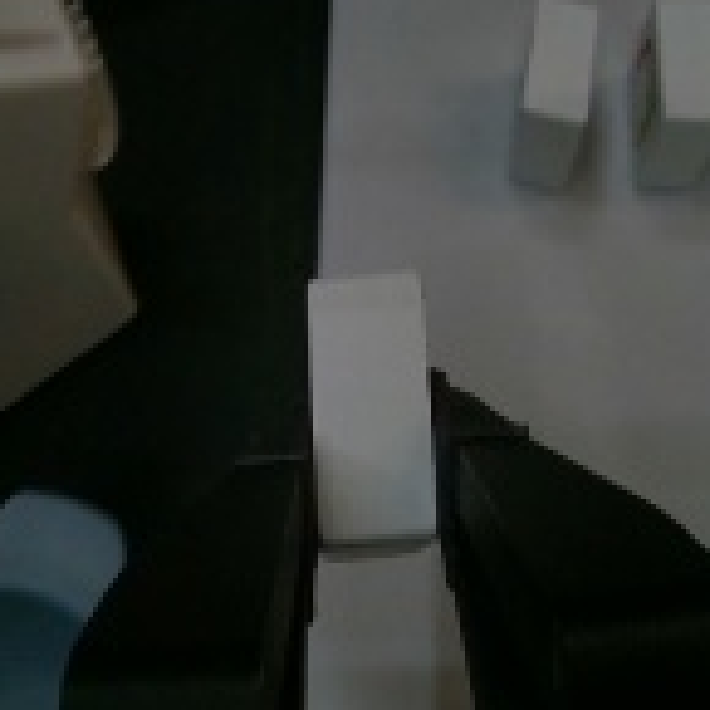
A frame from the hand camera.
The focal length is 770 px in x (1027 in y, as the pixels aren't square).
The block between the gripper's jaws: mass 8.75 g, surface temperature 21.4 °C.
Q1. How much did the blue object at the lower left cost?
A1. I can't tell from the photo.

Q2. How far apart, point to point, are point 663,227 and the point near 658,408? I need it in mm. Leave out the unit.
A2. 49

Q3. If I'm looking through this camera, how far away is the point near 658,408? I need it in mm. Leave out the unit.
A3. 251

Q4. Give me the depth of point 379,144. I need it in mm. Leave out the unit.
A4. 278

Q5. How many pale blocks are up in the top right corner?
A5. Two

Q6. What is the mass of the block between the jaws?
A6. The block's mass is 8.75 g.

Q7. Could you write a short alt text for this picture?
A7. A dark gripper holds a pale rectangular block above a black and light grey surface.

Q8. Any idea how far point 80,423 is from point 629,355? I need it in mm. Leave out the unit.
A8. 186

